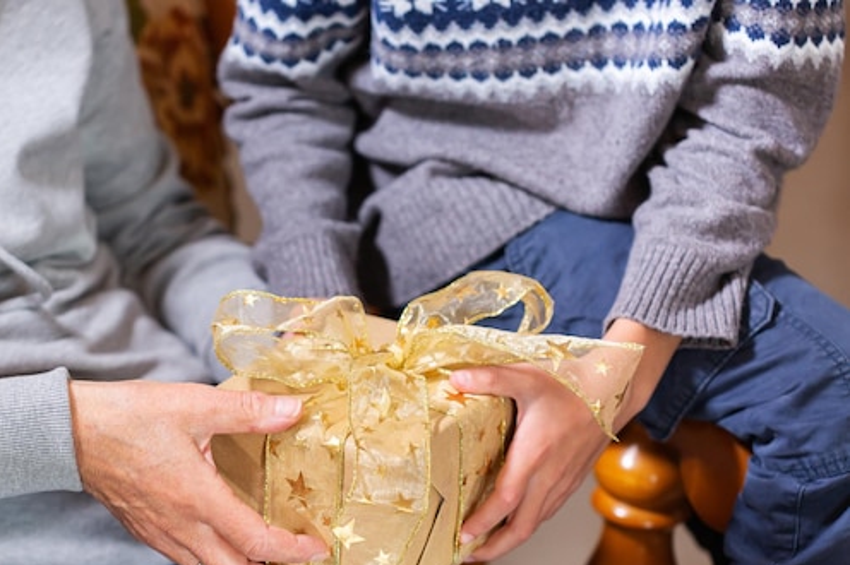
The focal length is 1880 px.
Find the distance between the gold wrapped present and the camera.
1) 49.6 cm
2) 85.7 cm
3) 255.7 cm
4) 148.1 cm
2
Is point (405, 466) or point (497, 48) the nearer one?
1) point (405, 466)
2) point (497, 48)
1
Between point (405, 466) and the gold wrapped present near (391, 422), what's the distance?
1) 2.3 cm
2) 4.2 cm
1
I'd like the distance from the camera to point (789, 317).
1) 21.1 cm
2) 101.7 cm
3) 9.6 cm
4) 46.3 cm
2
Distance of point (703, 221) from the lens?
1) 98.6 cm
2) 62.8 cm
3) 40.0 cm
4) 25.5 cm
1
